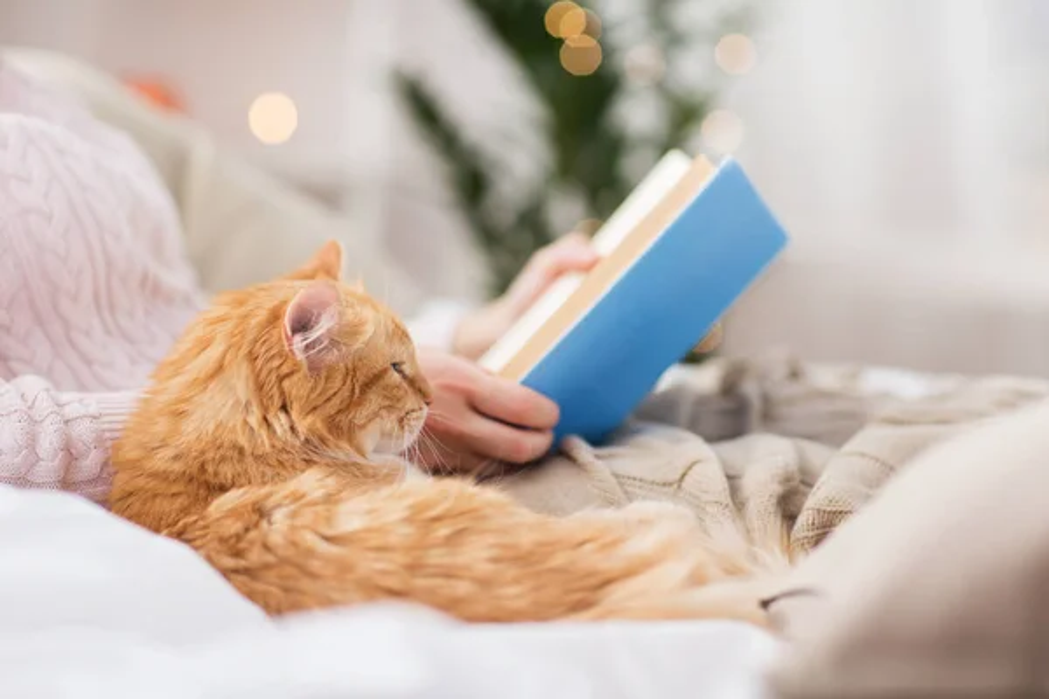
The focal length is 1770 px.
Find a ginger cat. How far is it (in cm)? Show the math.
Pixel: (347, 500)
Opposite edges: (147, 395), (761, 621)
Span in the image = sqrt((761 - 147)^2 + (621 - 395)^2) = 654 px
Real span ≈ 36.3 cm
Distance from the camera = focal length * real span / span in the image = 1770 * 36.3 / 654 = 98.2 cm
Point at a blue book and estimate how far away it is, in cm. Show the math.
Pixel: (642, 294)
Opposite edges: (548, 395), (747, 179)
Span in the image = sqrt((747 - 548)^2 + (395 - 179)^2) = 294 px
Real span ≈ 20.4 cm
Distance from the camera = focal length * real span / span in the image = 1770 * 20.4 / 294 = 122.8 cm
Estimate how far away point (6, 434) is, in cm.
103.9
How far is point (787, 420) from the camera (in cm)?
130.6
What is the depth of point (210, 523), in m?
0.976
